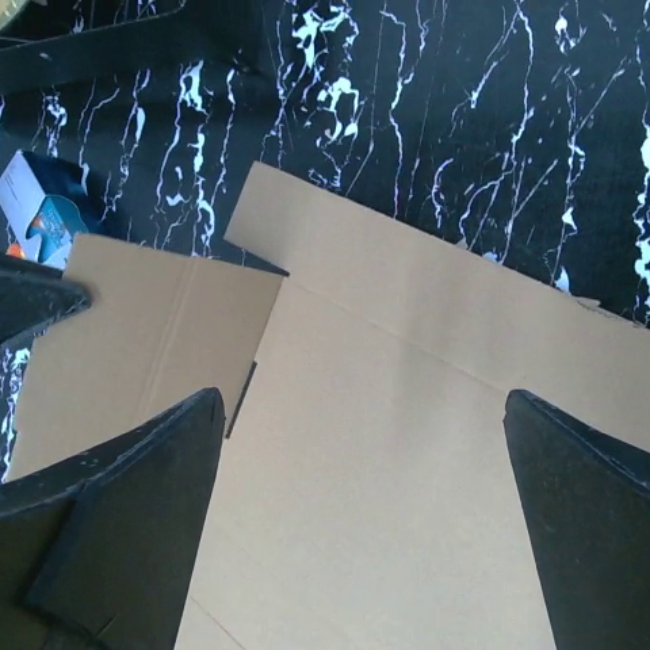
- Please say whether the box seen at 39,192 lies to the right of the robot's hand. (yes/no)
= No
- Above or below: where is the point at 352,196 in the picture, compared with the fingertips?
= Above
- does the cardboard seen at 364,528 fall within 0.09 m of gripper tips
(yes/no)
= No
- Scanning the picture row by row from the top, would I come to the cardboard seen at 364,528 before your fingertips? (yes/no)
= No
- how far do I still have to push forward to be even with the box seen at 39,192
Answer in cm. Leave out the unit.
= 26.6
